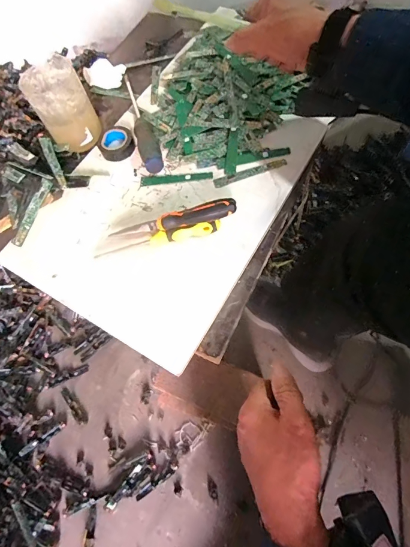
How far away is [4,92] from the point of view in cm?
112.2

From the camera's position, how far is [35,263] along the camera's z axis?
0.43 meters

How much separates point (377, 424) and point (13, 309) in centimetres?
86.8

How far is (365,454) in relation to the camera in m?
0.67

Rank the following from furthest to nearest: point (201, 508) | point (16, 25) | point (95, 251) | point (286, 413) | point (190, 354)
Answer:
point (16, 25)
point (201, 508)
point (95, 251)
point (190, 354)
point (286, 413)

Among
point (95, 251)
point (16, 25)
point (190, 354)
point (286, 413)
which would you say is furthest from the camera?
point (16, 25)

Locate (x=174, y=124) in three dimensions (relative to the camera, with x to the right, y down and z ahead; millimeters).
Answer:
(-44, -213, 486)

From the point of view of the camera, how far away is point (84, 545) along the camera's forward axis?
651mm

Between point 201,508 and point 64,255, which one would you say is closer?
point 64,255

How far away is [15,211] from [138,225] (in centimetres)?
17.8

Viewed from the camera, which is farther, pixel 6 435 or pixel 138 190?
pixel 6 435

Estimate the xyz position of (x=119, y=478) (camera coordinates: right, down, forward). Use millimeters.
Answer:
(-175, 420, 695)

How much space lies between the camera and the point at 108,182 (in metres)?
0.47

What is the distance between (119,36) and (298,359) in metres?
1.13

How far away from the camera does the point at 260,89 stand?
46.4 centimetres

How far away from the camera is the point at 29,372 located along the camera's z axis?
31.27 inches

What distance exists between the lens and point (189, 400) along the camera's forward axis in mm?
673

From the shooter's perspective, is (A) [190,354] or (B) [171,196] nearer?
(A) [190,354]

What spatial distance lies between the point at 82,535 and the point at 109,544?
0.06 metres

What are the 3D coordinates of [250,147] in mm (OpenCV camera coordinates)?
(62, -170, 460)

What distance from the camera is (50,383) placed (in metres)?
0.79

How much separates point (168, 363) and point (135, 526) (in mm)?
509

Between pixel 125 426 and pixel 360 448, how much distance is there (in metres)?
0.49
